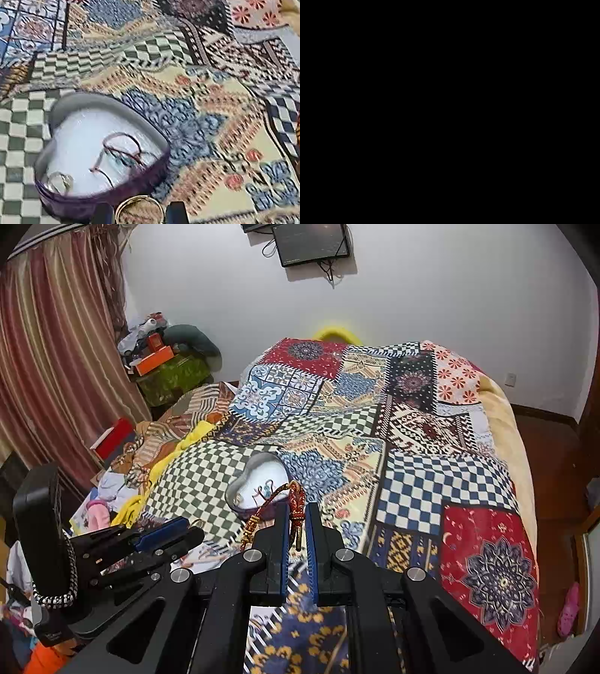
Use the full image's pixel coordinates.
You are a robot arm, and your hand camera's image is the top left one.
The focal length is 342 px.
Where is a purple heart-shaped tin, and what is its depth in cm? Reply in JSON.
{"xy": [108, 192], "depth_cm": 22.1}
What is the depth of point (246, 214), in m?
0.209
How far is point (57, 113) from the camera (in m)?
0.267
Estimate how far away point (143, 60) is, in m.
0.390
